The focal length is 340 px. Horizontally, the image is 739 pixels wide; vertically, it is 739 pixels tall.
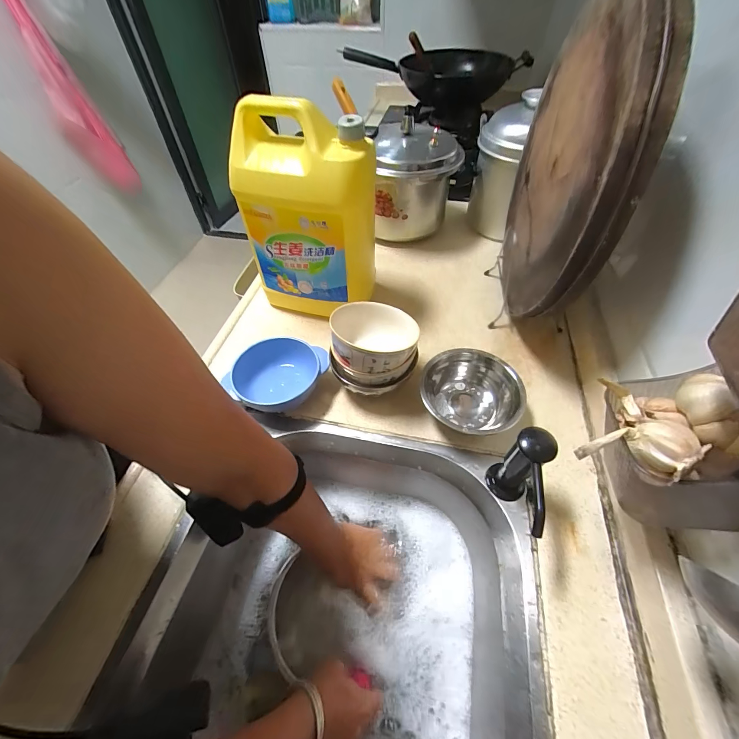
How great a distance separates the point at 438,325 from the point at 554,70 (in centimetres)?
38.0

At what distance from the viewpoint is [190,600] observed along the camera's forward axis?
0.441m

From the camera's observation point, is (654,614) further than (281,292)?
No

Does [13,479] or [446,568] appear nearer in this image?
[13,479]

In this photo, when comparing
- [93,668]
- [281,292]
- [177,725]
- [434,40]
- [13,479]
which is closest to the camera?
[13,479]

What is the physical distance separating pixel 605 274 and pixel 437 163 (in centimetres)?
38.3

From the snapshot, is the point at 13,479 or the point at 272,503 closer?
the point at 13,479

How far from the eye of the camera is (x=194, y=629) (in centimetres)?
42.5

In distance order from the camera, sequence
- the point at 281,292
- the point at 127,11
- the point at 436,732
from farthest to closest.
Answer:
the point at 127,11, the point at 281,292, the point at 436,732

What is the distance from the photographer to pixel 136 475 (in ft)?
1.385

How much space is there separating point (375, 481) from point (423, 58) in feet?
4.899

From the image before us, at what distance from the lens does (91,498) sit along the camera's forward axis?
0.220 m

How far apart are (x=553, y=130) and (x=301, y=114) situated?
32.0 centimetres

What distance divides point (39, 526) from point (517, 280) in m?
0.546

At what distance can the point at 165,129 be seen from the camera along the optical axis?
190.7cm

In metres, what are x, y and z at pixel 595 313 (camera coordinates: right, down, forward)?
(0.352, -0.088, 0.527)

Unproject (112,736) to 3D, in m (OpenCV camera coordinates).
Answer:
(-0.192, 0.274, 0.252)

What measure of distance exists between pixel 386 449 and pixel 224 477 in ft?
0.709

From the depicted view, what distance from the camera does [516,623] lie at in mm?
339

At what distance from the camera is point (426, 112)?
109.9 cm

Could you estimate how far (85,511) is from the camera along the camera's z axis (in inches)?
8.55

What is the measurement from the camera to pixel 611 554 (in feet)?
1.190

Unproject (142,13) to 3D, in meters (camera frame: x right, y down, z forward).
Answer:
(-1.040, -1.627, 1.546)
